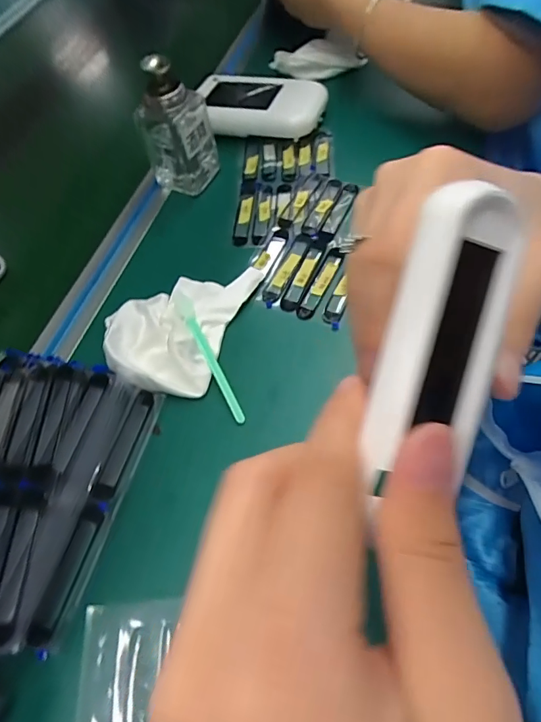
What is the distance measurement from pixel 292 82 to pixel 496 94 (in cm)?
21.0

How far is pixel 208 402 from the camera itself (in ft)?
1.074

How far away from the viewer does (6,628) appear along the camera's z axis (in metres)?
0.224

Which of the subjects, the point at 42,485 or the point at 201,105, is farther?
the point at 201,105

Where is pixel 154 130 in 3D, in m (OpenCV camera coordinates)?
(-0.106, -0.212, 0.395)

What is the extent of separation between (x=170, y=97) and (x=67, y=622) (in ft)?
1.329

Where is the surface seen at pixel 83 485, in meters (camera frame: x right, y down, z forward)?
(-0.121, 0.080, 0.278)

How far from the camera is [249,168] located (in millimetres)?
451

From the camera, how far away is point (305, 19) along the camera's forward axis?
49.9 centimetres

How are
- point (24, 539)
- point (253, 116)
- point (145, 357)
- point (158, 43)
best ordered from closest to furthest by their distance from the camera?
point (24, 539), point (145, 357), point (253, 116), point (158, 43)

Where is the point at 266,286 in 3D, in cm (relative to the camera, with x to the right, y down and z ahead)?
(-0.4, -6.5, 37.3)

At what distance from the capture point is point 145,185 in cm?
44.9

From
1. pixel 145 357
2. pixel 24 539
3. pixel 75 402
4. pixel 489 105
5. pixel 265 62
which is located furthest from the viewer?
pixel 265 62

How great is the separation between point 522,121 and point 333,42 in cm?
23.7

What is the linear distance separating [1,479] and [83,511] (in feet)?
0.173

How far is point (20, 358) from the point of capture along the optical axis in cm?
31.5

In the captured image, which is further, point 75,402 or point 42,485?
point 75,402

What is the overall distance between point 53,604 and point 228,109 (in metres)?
0.479

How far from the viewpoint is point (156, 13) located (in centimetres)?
83.7

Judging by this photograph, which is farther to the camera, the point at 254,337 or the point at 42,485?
the point at 254,337

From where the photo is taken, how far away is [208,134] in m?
0.413

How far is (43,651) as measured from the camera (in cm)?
24.4

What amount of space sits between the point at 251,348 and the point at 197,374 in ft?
0.160
